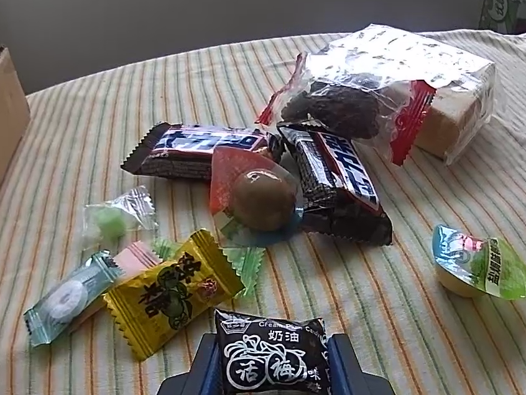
depth of the black plum candy at (271, 362)
Answer:
0.104 meters
Please report the distance between the lens and the striped desk at (501, 362).
Answer:
0.122 meters
how big is the black plum candy at (271, 362) lengthwise
Answer:
0.031 meters
